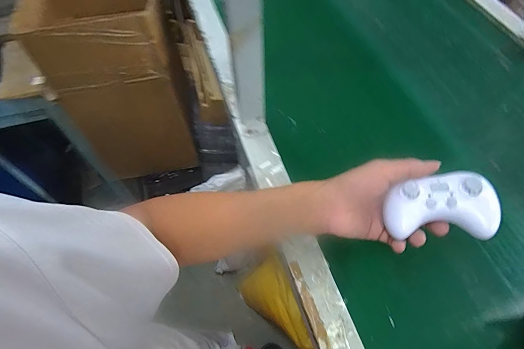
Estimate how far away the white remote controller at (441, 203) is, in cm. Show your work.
Endpoints: (383, 205), (501, 205)
Actual span ≈ 13.1 cm
Span in pixels = 501 − 383 = 118 px
Focal length ≈ 310 px
Distance = focal length × actual span / span in pixels = 310 × 13.1 / 118 = 34.4 cm
